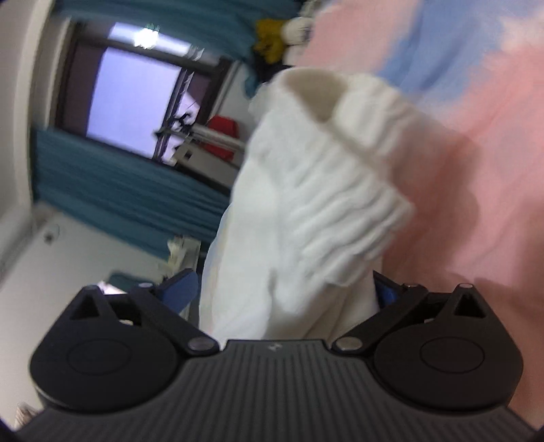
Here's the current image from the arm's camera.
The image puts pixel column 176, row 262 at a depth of 1.81 metres.
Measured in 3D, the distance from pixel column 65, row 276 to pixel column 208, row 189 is 1.49 metres.
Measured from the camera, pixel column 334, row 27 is 0.43 metres away.
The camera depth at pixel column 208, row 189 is 1.96 metres.
